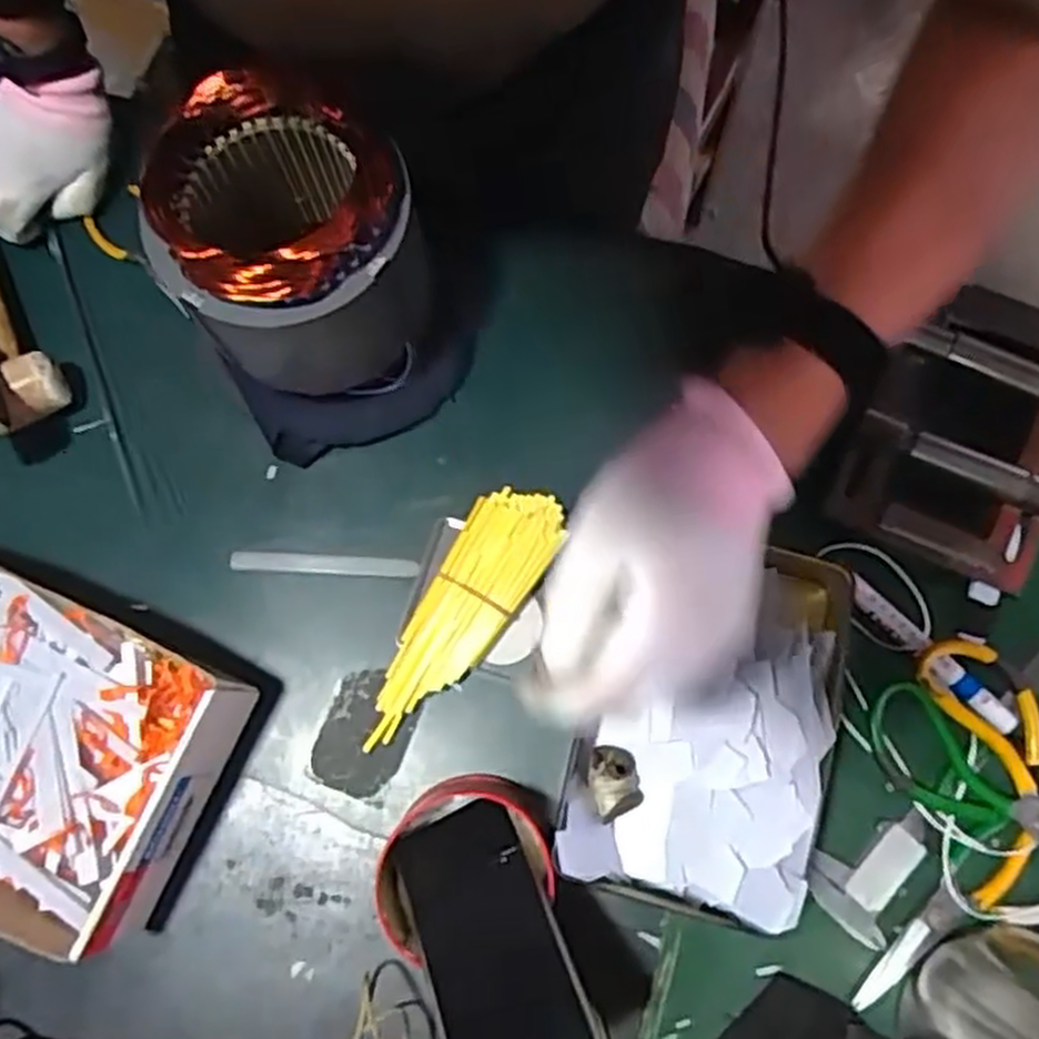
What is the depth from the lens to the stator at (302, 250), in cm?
56.5
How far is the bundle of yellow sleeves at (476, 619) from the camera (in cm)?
58.4
